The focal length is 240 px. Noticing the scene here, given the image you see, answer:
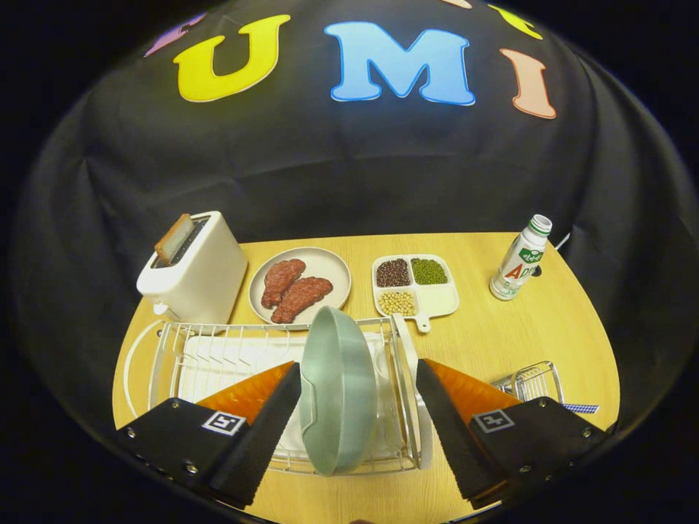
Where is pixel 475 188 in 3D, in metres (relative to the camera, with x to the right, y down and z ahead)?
(0.350, -0.241, 0.575)

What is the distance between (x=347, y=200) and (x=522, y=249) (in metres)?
0.440

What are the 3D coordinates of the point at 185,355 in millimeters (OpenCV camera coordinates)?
(-314, 195, 337)

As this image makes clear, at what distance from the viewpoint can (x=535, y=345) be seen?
0.310 meters

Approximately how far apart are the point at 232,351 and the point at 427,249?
474 mm

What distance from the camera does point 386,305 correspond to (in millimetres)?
405

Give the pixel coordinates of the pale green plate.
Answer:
(338, 389)

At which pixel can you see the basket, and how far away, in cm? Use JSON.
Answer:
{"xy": [539, 378], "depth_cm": 25.5}

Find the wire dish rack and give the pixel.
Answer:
[210, 349]

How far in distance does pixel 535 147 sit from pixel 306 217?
2.356ft

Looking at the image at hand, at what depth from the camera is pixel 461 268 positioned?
480 mm

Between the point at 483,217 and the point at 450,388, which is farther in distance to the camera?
the point at 483,217

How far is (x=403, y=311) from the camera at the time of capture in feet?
1.284

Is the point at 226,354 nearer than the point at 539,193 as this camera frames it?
Yes

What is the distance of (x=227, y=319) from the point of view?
40.6cm

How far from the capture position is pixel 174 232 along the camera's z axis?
13.28 inches

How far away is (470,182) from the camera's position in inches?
22.18

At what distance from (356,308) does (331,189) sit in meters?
0.353

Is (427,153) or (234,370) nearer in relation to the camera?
(234,370)

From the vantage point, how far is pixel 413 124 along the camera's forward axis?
456 mm
